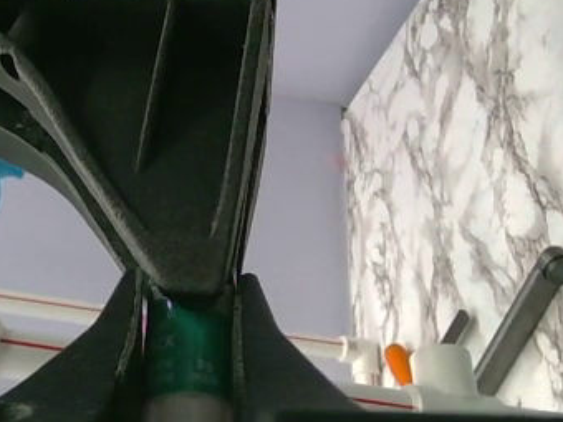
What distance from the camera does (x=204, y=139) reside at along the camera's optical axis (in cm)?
15.0

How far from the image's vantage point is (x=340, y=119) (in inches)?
44.81

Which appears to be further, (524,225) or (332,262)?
(332,262)

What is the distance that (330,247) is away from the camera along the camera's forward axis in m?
1.00

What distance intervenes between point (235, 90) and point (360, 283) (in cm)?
78.6

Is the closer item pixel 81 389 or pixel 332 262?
pixel 81 389

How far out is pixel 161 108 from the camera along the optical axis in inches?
6.08

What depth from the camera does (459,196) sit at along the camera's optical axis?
2.344 ft

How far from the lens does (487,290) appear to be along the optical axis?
2.098 ft

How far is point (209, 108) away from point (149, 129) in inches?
0.62

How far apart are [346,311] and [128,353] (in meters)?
0.87

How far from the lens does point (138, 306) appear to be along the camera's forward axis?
122 mm

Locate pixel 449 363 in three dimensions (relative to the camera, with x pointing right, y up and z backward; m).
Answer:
(0.102, -0.093, -0.406)

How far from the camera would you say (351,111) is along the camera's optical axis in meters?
1.07

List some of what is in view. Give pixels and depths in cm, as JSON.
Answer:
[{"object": "green glue stick", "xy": [187, 364], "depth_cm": 12.2}]

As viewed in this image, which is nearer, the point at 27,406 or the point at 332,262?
the point at 27,406

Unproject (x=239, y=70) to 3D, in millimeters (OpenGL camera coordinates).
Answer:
(-11, 35, -161)

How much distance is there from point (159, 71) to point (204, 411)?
0.267 feet
